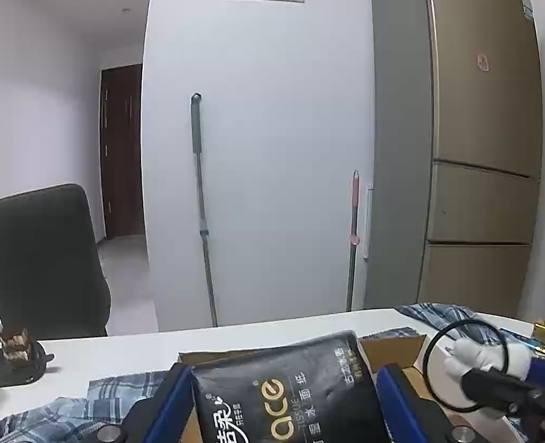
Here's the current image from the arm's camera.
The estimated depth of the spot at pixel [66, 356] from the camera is 31.3 cm.
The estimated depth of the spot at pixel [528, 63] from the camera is 82.1 cm.
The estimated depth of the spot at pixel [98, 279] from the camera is 97.8 cm.
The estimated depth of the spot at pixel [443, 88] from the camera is 82.2 cm.
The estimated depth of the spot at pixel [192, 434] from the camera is 20.8 cm.
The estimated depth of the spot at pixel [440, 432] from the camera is 6.4 cm.
